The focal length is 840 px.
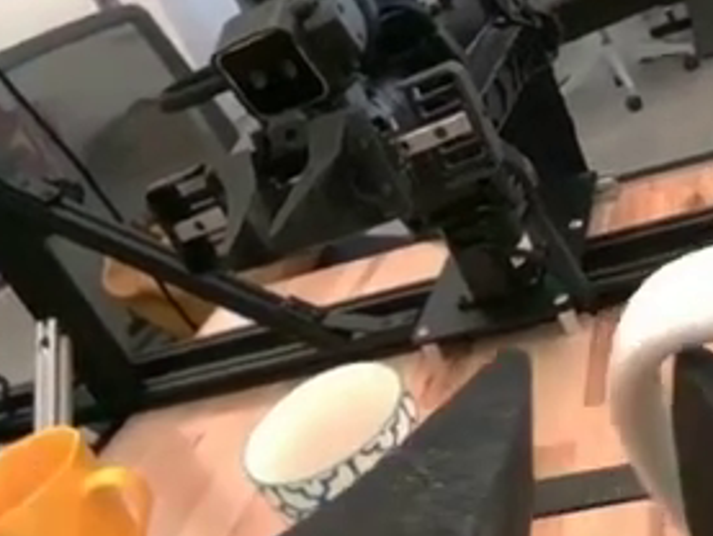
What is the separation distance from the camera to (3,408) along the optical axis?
2.928 feet

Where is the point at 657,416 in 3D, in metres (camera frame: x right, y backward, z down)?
(0.039, -0.102, 0.019)

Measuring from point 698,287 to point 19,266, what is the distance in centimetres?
70.4

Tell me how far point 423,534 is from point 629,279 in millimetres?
537

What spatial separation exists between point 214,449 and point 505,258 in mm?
266

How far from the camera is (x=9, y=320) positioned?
1.008 m

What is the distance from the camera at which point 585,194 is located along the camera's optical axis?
677 mm

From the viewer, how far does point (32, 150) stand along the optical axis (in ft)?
5.199

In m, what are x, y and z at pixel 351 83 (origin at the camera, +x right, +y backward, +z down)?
(0.000, -0.425, -0.093)

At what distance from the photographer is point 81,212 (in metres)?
0.689

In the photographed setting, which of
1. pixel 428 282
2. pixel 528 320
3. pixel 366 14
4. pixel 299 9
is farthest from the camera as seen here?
pixel 428 282

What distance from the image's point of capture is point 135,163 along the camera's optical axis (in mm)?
1638

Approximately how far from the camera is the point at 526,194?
573 mm

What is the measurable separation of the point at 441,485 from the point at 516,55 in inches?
25.51

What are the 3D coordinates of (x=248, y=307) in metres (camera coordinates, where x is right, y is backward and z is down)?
(-0.077, -0.677, 0.030)

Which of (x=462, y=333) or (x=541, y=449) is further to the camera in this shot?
(x=462, y=333)

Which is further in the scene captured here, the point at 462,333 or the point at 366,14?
the point at 462,333

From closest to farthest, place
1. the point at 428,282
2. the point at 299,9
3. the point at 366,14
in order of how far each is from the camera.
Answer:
1. the point at 299,9
2. the point at 366,14
3. the point at 428,282

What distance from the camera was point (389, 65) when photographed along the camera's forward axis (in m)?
0.497

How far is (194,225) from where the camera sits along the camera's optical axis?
1.512 ft

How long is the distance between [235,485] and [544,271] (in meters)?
0.262

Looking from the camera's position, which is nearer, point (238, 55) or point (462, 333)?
point (238, 55)

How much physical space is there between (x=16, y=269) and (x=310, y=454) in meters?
0.420
